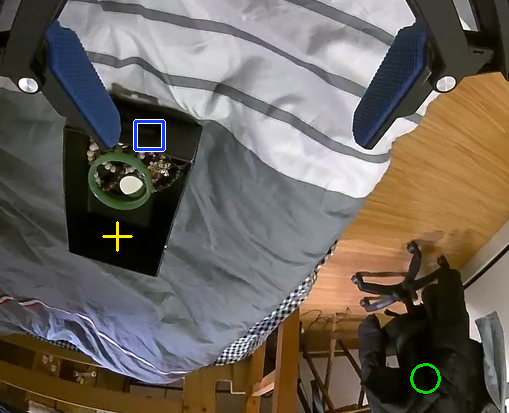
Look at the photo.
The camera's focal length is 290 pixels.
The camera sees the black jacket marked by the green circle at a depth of 0.85 m.
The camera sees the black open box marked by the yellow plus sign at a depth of 0.34 m.
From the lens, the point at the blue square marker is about 0.23 m away.
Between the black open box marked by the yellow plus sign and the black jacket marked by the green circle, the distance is 1.16 m.
